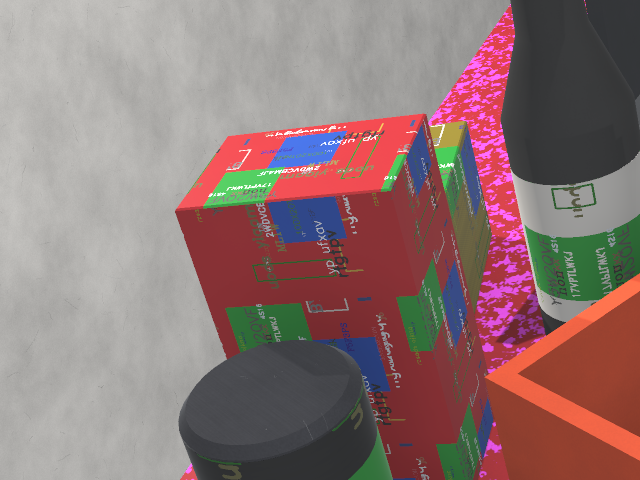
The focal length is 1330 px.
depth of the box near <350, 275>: 55 centimetres.
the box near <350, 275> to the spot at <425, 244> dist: 4 centimetres.
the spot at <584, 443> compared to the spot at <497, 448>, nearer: The spot at <584, 443>.
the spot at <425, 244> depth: 56 centimetres.
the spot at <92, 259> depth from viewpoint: 97 centimetres.
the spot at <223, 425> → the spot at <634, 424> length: 20 centimetres.
